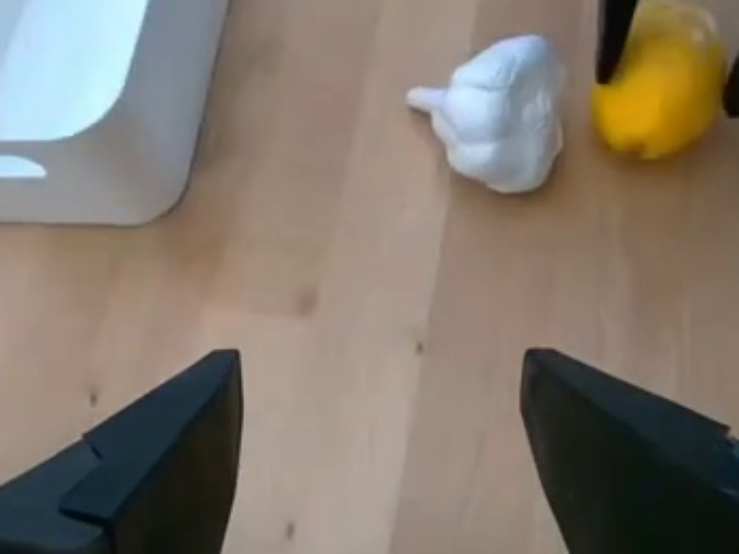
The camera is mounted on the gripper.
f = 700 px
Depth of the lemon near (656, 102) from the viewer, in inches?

approximately 10.2 inches

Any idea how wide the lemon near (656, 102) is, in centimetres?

approximately 4.1 centimetres

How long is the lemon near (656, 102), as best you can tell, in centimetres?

approximately 6.2 centimetres

